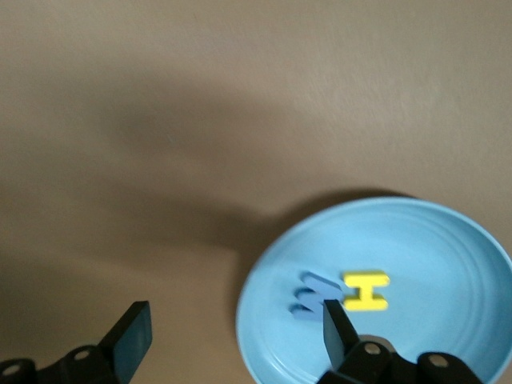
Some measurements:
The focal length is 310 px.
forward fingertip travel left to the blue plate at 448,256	6 cm.
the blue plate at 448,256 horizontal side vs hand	Right.
